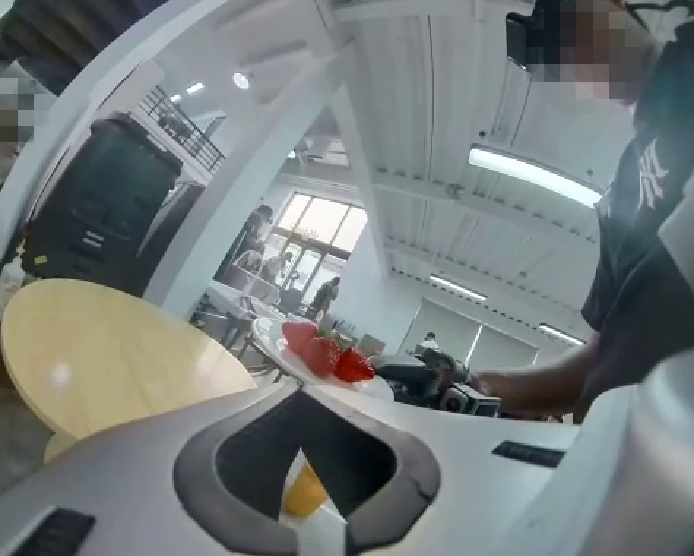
Prompt: I want to know how far the plate at (x=275, y=338) is from the point at (x=214, y=123). Use a full sentence.
Response: The estimated distance from the point at (x=214, y=123) to the plate at (x=275, y=338) is 714.6 centimetres.

Prompt: I want to know how far the table at (x=116, y=359) is from the point at (x=222, y=209). Use a full sentence.
Response: The estimated distance from the point at (x=222, y=209) to the table at (x=116, y=359) is 86.9 centimetres.

Prompt: I want to know how far the point at (x=200, y=78) is from the point at (x=221, y=372). Use a full sentence.
Response: The estimated distance from the point at (x=221, y=372) to the point at (x=200, y=78) is 625.2 centimetres.

